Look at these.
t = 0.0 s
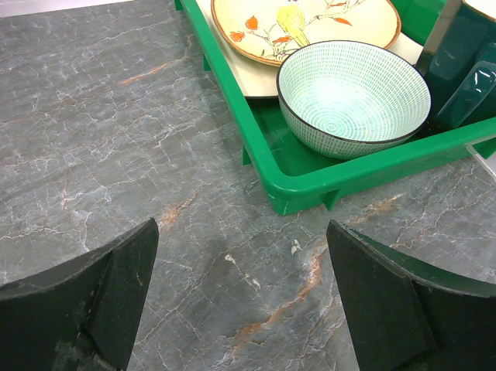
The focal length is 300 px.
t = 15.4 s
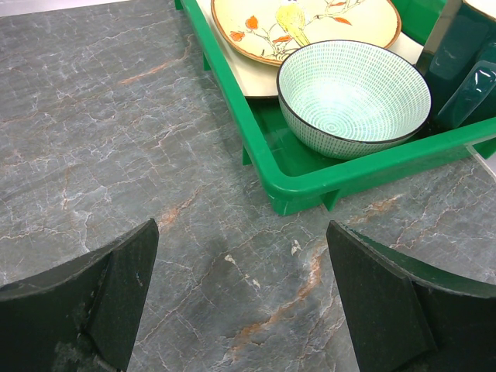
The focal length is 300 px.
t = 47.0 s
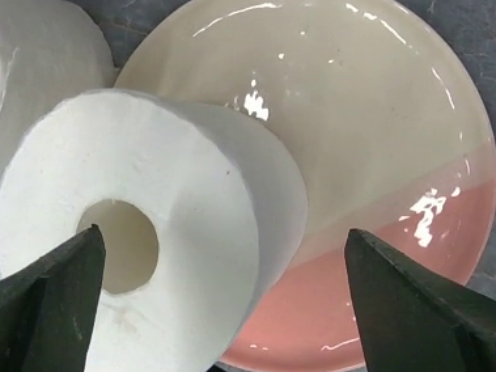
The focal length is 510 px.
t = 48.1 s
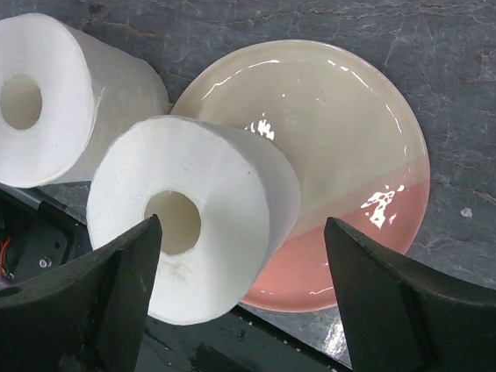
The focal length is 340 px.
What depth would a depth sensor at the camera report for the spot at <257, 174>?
Around 6.6 in
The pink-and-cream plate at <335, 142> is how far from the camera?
Around 10.1 in
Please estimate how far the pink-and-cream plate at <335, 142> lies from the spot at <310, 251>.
Around 3.4 in
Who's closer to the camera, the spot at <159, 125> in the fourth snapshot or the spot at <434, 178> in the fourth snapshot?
The spot at <159, 125> in the fourth snapshot
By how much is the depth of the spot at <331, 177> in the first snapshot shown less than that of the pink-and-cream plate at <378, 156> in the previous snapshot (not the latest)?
3.3 in
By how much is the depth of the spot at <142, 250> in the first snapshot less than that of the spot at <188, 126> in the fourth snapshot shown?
1.9 in
